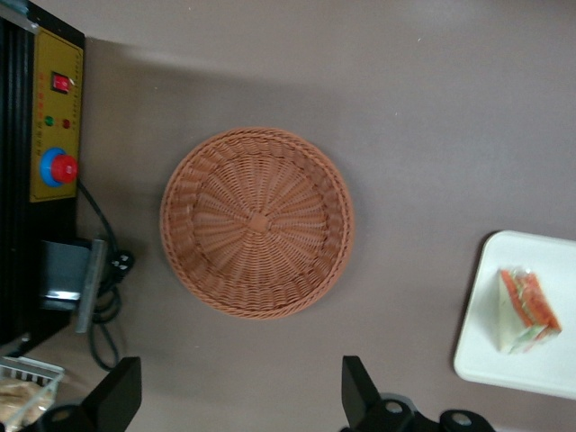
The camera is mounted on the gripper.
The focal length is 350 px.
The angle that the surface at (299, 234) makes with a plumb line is 88°.
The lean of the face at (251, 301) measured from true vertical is 37°.
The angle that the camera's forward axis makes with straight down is 9°.
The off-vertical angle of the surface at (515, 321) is 8°.
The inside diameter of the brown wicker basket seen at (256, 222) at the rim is 27.2 centimetres.
